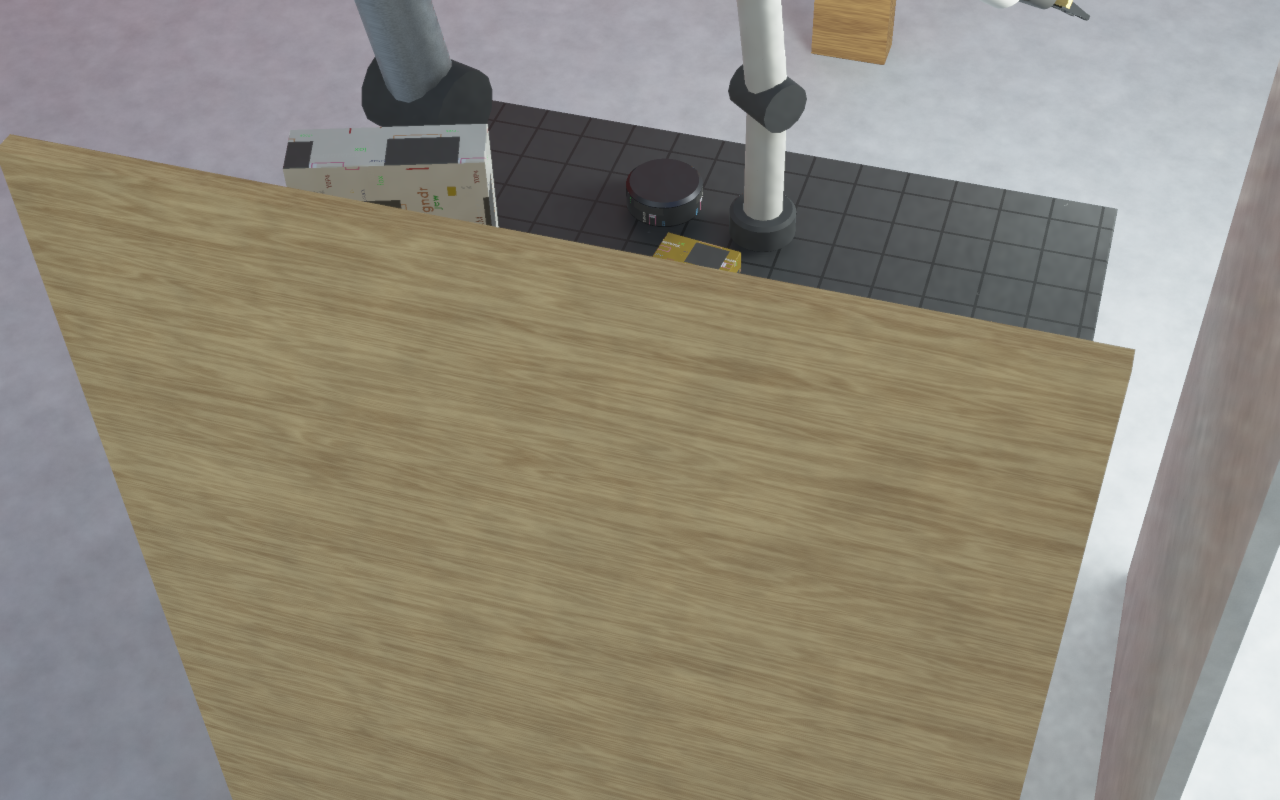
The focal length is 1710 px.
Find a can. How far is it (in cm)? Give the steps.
Pixel: (664, 192)
Opposite edges: (626, 193), (702, 193)
Size in pixels = 702 - 626 = 76 px
True size ≈ 8.3 cm
Depth = focal length · true size / size in pixels = 1710 · 8.3 / 76 = 186.8 cm
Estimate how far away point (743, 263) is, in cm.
184.0
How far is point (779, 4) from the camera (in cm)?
164.6
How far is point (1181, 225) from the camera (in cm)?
281.3
